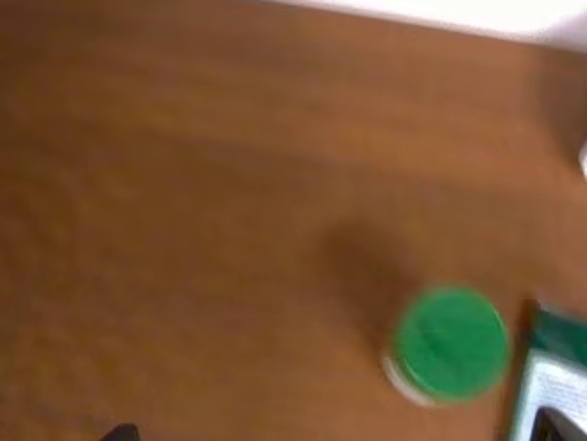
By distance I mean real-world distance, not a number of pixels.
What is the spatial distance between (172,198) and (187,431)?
0.179 metres

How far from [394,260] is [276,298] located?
0.312 ft

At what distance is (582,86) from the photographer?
496 millimetres

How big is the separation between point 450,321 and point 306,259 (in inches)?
5.41

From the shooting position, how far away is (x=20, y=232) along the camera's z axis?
464 millimetres

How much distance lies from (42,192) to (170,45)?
0.551 feet

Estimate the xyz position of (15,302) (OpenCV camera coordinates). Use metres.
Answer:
(-0.209, 0.062, 0.444)

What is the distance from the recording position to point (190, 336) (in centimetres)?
43.0

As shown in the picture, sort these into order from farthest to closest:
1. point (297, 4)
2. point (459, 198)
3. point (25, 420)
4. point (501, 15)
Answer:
point (297, 4)
point (501, 15)
point (459, 198)
point (25, 420)

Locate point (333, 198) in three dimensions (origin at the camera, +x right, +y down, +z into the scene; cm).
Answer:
(3.3, -1.7, 46.6)

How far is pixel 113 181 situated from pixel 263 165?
122 mm

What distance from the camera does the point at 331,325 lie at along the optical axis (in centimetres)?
42.9

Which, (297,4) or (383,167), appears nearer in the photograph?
(383,167)

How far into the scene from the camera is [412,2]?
51.3cm

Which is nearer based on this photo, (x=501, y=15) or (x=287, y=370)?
(x=287, y=370)

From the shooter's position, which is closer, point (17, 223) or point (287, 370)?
point (287, 370)

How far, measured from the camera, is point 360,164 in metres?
0.476

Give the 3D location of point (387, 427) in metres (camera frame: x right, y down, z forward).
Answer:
(0.067, 0.146, 0.401)

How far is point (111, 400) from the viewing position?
1.362 feet

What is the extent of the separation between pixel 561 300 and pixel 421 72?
223mm

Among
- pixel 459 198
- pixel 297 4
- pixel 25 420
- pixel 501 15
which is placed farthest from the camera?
pixel 297 4

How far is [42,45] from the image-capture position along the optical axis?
52.8 centimetres

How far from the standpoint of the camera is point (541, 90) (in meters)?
0.496
